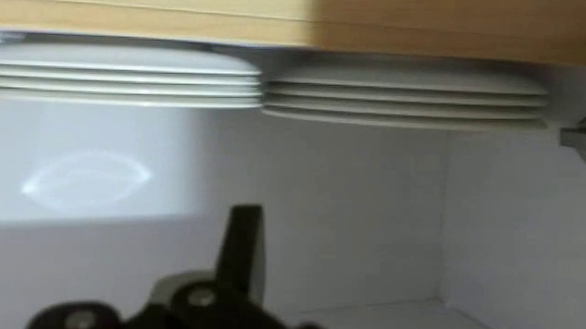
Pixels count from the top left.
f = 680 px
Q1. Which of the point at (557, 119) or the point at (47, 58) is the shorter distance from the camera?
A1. the point at (47, 58)

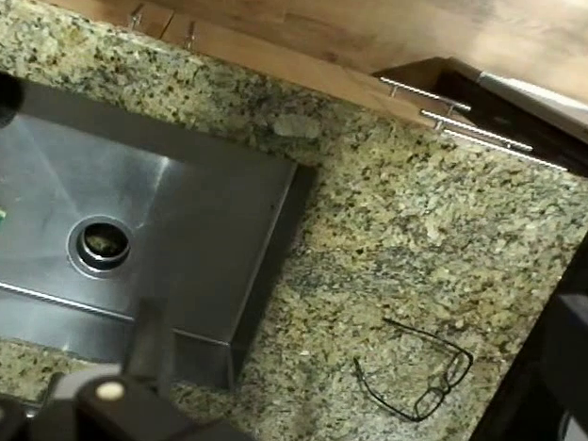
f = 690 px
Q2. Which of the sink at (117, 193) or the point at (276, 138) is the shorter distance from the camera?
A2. the point at (276, 138)

